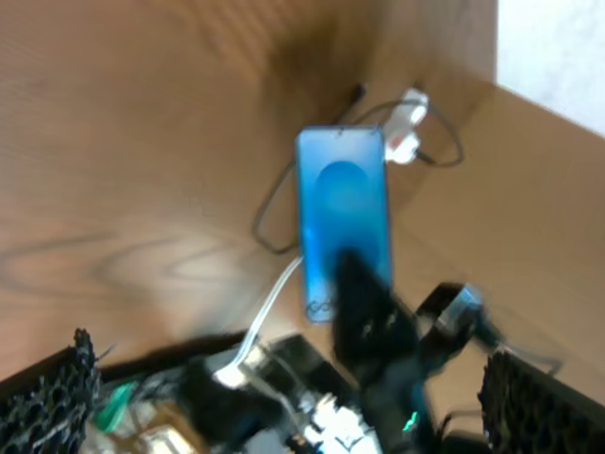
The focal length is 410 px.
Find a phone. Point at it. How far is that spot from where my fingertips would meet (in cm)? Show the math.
Where the fingertips would meet: pixel (289, 372), depth ≈ 9.5 cm
Phone: pixel (338, 150), depth ≈ 32.8 cm
Forward = object depth - fingertip depth = 32.8 - 9.5 = 23.3 cm
Right of the fingertips ≈ 3.7 cm
Down from the fingertips ≈ -9.5 cm
Distance = √(forward² + right² + down²) = √(23.3² + 3.7² + (-9.5)²) = 25.4 cm
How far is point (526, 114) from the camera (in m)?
0.945
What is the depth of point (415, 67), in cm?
61.9
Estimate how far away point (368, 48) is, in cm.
49.2
